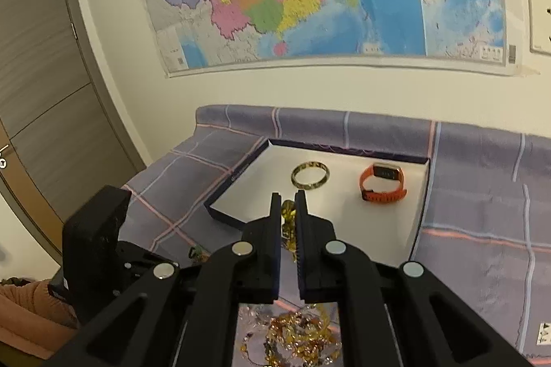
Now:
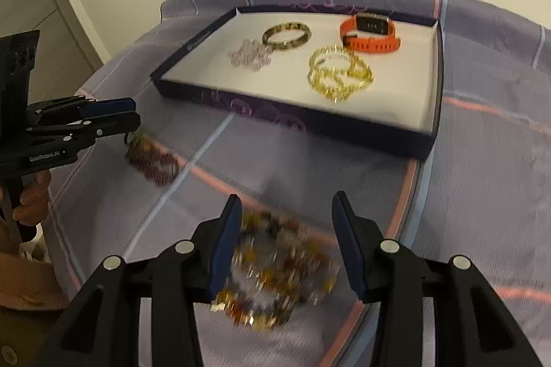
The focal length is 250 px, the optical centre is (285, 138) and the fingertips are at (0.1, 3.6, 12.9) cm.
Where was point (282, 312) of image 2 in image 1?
out of view
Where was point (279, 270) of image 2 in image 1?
[307, 346]
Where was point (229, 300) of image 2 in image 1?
[276, 364]
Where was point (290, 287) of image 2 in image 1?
[313, 356]
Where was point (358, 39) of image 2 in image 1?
[374, 194]
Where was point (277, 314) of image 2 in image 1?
out of view
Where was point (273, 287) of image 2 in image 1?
[303, 356]
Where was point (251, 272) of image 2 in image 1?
[289, 348]
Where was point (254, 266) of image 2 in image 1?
[291, 345]
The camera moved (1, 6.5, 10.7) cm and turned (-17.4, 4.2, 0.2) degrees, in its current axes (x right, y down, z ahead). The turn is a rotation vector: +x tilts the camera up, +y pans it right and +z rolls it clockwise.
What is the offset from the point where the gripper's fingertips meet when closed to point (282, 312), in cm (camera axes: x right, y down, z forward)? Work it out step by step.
Match in image 1: out of view, so can't triangulate
Depth ≈ 11.3 cm
Right of the camera ≈ -0.2 cm
Down from the camera ≈ 9.5 cm
Offset = (right, down, depth) − fingertips = (-0.2, 9.5, 11.3) − (0.1, 3.6, 12.9) = (-0.3, 5.9, -1.6) cm
Between the fingers? no
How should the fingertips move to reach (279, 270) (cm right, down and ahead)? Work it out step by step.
Match in image 1: (307, 346)
Lens distortion: too large to triangulate
Depth ≈ 12.9 cm
Right of the camera ≈ -0.3 cm
Down from the camera ≈ 7.5 cm
Offset = (right, down, depth) − fingertips = (-0.3, 7.5, 12.9) − (0.1, 3.6, 12.9) = (-0.4, 3.9, 0.0) cm
Between the fingers? no
